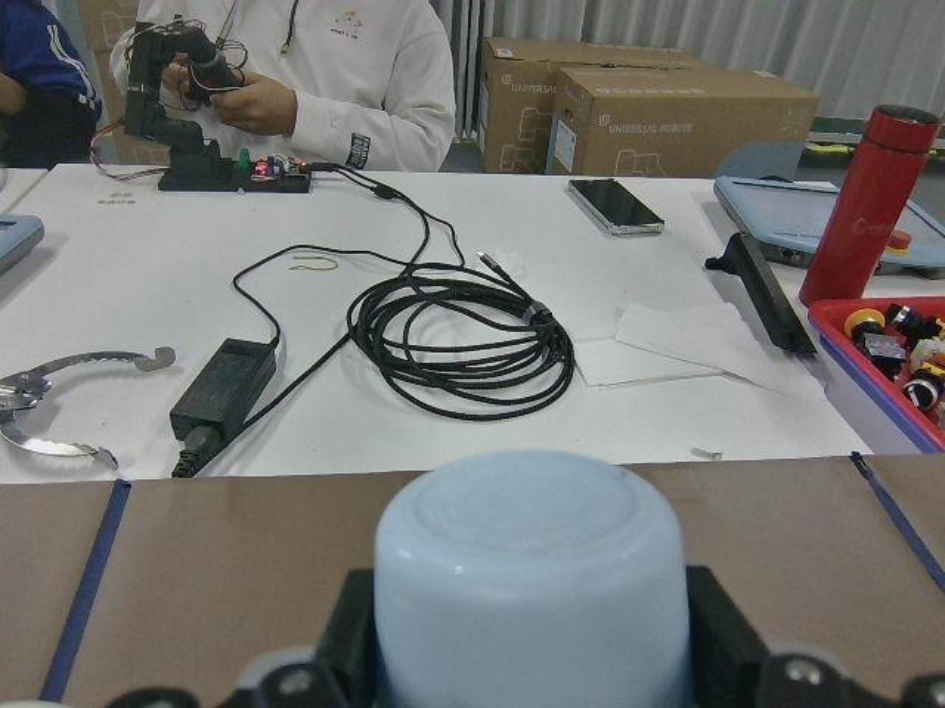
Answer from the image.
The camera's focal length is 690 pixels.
How should the TCP move vertically in its camera image, up or down, to point straight at the pale blue cup @ (532,567)? Tell me briefly. In the gripper's camera frame, the direction toward the pale blue cup @ (532,567) is up.
